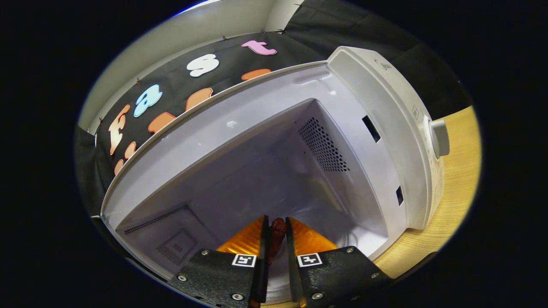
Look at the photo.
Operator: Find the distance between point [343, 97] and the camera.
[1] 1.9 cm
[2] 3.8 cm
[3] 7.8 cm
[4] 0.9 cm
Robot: [3] 7.8 cm
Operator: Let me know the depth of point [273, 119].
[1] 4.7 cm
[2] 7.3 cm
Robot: [2] 7.3 cm
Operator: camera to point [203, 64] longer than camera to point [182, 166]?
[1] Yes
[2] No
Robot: [1] Yes
